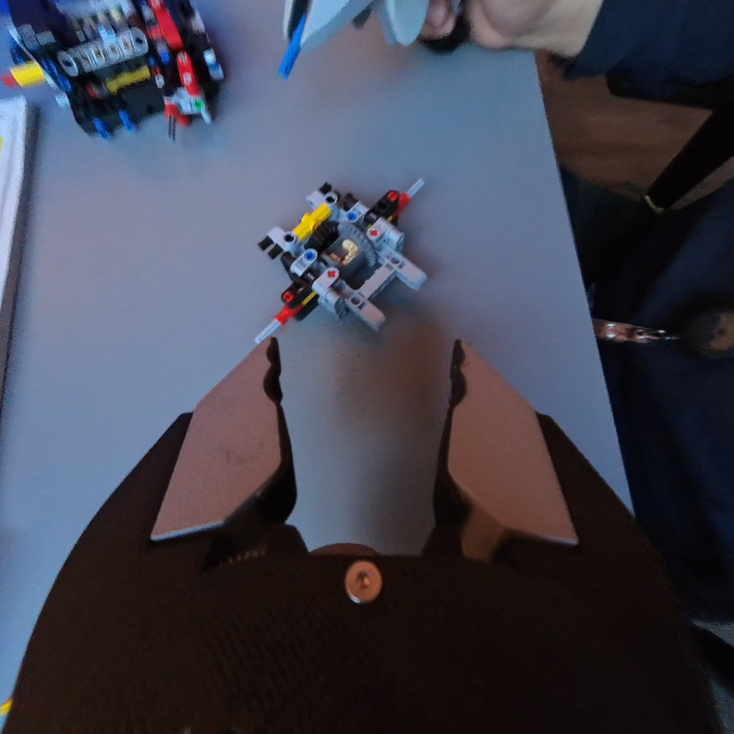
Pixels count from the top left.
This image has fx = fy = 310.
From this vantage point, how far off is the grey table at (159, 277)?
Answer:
approximately 18.1 cm
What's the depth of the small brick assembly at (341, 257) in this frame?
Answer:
approximately 17.0 cm
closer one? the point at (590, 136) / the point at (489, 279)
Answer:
the point at (489, 279)
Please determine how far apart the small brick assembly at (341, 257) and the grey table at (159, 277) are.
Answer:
approximately 10.8 cm
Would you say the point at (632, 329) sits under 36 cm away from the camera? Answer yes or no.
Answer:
yes
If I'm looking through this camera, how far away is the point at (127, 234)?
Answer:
approximately 18.5 cm
